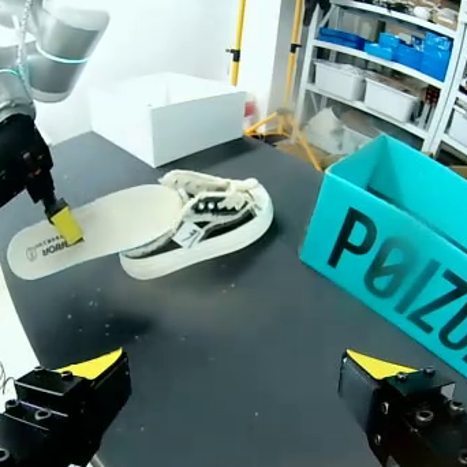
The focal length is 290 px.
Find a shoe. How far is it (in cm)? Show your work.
Position in the image: (225, 212)
Edges: (175, 171), (205, 259)
Size in pixels = √((205 − 175)² + (259 − 171)²) = 93 px
Physical size ≈ 13.9 cm
Distance = focal length × physical size / size in pixels = 290 × 13.9 / 93 = 43.3 cm
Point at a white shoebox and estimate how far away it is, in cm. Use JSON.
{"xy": [164, 116], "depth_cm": 54.6}
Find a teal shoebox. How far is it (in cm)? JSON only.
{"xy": [414, 239], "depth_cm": 28.9}
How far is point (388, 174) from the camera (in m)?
0.52
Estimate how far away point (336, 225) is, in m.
0.36
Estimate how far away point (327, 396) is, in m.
0.29
